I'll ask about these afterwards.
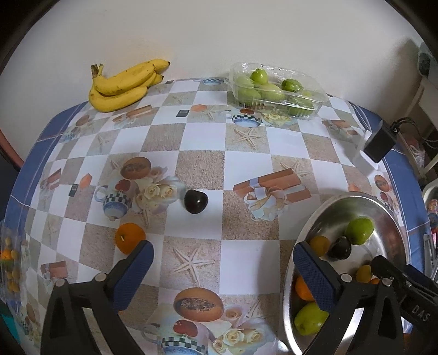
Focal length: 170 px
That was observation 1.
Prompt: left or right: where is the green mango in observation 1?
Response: right

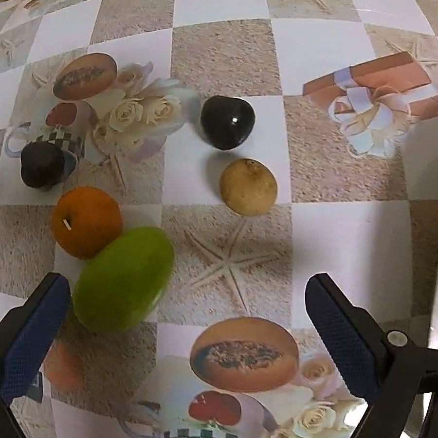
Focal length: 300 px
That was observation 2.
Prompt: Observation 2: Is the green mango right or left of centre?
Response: left

